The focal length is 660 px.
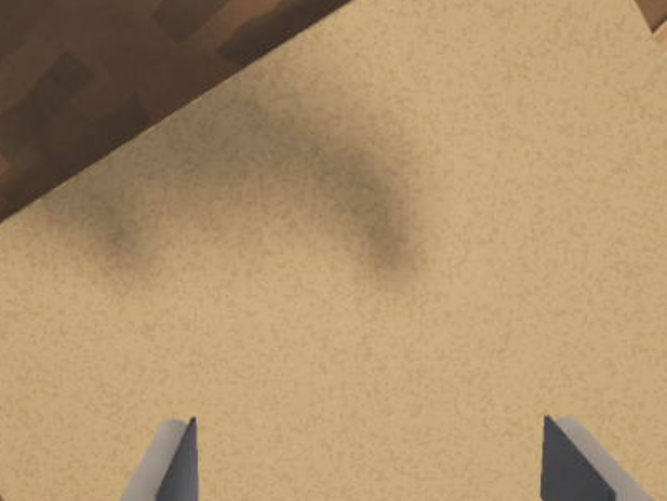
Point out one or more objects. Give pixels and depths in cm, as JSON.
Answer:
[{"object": "box", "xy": [396, 287], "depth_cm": 18.7}]

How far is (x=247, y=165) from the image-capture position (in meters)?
0.181

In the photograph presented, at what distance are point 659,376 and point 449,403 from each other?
0.196 feet

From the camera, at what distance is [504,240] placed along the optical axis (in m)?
0.185

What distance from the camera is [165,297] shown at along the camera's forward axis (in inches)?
7.36

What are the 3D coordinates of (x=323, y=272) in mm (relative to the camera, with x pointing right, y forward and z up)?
(-3, 186, -6)

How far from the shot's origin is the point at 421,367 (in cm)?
19.0

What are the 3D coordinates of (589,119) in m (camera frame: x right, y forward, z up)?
(0.069, 0.180, 0.035)

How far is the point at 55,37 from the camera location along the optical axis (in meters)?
0.198

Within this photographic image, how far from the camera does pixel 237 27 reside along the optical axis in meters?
0.198

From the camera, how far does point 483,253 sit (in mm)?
185

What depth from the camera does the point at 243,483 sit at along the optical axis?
19.6cm
